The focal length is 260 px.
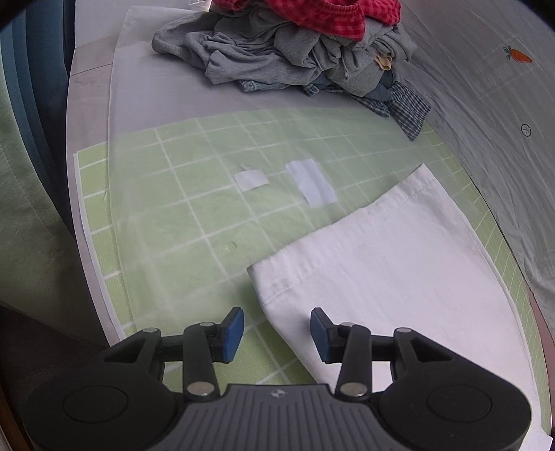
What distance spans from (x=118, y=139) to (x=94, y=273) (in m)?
0.142

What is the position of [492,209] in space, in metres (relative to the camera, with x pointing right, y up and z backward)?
(0.521, 0.107, -0.460)

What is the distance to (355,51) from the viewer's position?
298mm

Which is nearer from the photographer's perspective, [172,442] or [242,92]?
[172,442]

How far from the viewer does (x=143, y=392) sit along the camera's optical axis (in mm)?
56

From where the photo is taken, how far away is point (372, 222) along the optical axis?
0.263 m

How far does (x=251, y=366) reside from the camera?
0.566 feet

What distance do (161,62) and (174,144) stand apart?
205mm

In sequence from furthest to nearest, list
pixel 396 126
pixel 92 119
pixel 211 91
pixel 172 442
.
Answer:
1. pixel 396 126
2. pixel 211 91
3. pixel 92 119
4. pixel 172 442

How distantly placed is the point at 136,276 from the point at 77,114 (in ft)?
0.749

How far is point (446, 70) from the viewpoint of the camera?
0.427 meters

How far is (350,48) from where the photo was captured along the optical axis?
0.933 feet

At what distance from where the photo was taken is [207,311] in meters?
0.179

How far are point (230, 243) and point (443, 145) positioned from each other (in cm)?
58.8

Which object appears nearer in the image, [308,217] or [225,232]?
[225,232]

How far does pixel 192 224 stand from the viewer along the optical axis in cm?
20.2

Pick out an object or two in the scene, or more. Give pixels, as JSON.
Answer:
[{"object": "white trousers", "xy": [399, 264]}]

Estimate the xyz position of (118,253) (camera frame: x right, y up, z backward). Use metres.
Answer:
(-0.120, 0.000, -0.170)
